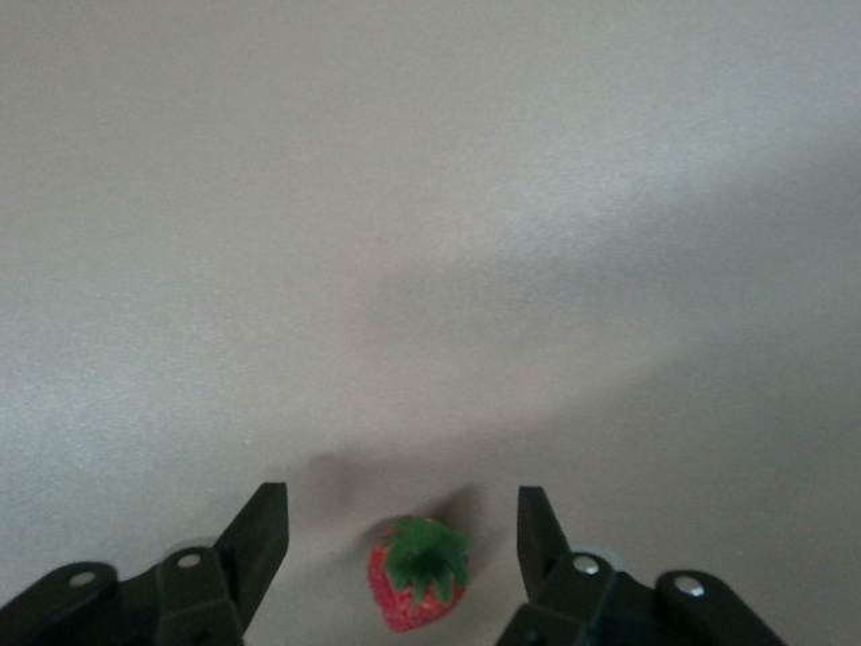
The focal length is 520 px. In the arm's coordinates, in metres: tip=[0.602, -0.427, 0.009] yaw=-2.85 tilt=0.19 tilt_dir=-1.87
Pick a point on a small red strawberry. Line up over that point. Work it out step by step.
Small red strawberry: pixel (419, 590)
Spot straight below the gripper: (401, 526)
Error right in the picture ≈ 0.005 m
Error up in the picture ≈ -0.015 m
Picture right, in the arm's axes = (cos(yaw), sin(yaw)) = (cos(-2.85), sin(-2.85)) = (-0.958, -0.287)
Picture up, in the arm's axes = (-sin(yaw), cos(yaw)) = (0.287, -0.958)
Move = error right × picture right + error up × picture up = 0.005 × (-0.958, -0.287) + (-0.015) × (0.287, -0.958) = (-0.009, 0.013) m
New position = tip + move = (0.602, -0.427) + (-0.009, 0.013) = (0.593, -0.414) m
Length of the move = √((-0.009)² + 0.013²) = 0.016 m
Lined up already (within 0.02 m)? 0.016 < 0.02, so yes
